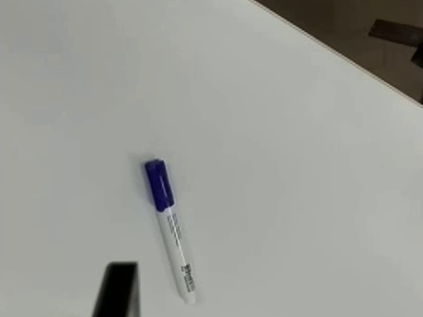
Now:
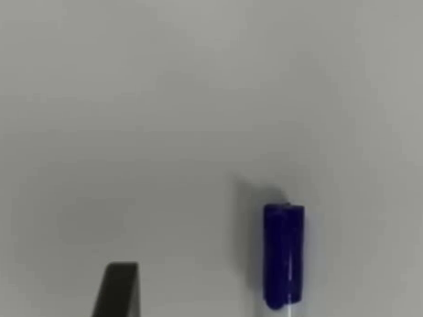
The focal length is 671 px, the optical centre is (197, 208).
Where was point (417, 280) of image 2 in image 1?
[230, 180]
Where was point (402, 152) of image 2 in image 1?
[205, 122]
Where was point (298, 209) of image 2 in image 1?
[161, 162]
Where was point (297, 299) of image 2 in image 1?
[172, 204]
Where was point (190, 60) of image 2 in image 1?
[90, 105]
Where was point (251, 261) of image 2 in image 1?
[145, 190]
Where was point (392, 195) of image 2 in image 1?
[205, 143]
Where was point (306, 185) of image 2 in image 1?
[162, 148]
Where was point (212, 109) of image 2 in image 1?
[107, 124]
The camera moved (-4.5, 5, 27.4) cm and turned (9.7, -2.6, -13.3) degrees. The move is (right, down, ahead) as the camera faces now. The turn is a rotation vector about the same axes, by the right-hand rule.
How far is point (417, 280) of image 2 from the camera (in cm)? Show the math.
Same point in image 1: (230, 180)
Lens distortion: small
Corrected for the turn = (230, 180) rotated by (-9.7, 2.6, 13.3) degrees = (253, 305)
Shift in x = 253 - 417 = -164 px
Pixels from centre = 253 - 197 = 56 px
Depth = (focal length × move right - pixels from centre × move ahead) / shift = (671 × (-4.5) - 56 × 27.4) / (-164) = (-3019.5 - 1534.4) / (-164) = -4553.9 / (-164) = 27.8 cm
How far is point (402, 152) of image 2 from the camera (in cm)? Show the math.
Same point in image 1: (205, 122)
Lens distortion: small
Corrected for the turn = (205, 122) rotated by (-9.7, 2.6, 13.3) degrees = (242, 243)
Shift in x = 242 - 402 = -160 px
Pixels from centre = 242 - 197 = 45 px
Depth = (focal length × move right - pixels from centre × move ahead) / shift = (671 × (-4.5) - 45 × 27.4) / (-160) = (-3019.5 - 1233) / (-160) = -4252.5 / (-160) = 26.6 cm
